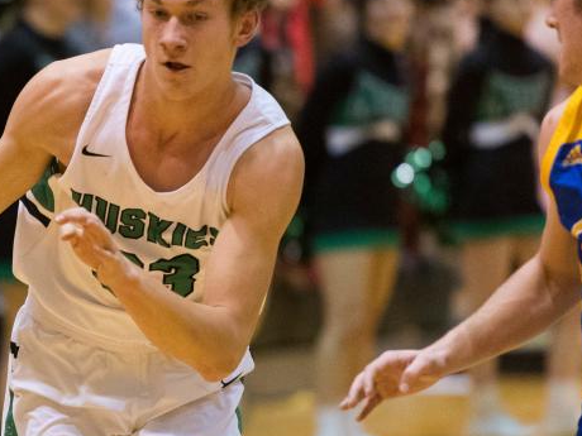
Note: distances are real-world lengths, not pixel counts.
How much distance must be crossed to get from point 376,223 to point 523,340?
390 inches

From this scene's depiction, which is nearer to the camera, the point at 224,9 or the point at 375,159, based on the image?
the point at 224,9

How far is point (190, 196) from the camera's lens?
749 cm

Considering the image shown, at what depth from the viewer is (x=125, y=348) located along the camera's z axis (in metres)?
7.84

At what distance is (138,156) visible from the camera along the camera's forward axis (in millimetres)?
7590

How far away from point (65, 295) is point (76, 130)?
17.1 inches

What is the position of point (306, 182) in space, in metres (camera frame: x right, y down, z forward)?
(0.07, -0.16, 17.94)

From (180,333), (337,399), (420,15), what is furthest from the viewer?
(420,15)

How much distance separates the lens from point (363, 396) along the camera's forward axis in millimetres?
7932

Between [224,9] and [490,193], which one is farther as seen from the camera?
[490,193]

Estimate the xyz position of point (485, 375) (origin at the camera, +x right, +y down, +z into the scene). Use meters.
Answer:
(0.96, 0.78, 19.38)

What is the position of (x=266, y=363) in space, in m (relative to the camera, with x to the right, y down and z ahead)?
(-0.14, 0.81, 21.73)

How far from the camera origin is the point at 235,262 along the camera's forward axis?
7323 mm

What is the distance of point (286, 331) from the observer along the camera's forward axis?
21.9 m

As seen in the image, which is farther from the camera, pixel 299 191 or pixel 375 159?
pixel 375 159

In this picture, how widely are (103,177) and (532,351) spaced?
56.1ft

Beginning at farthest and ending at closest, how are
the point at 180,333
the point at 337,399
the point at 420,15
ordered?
the point at 420,15 > the point at 337,399 > the point at 180,333

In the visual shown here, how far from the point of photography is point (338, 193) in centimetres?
1782

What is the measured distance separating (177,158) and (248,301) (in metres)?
0.43

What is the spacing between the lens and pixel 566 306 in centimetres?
806

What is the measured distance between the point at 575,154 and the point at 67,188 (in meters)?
1.00

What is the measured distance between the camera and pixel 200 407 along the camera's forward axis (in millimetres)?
7886

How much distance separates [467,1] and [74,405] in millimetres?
16142
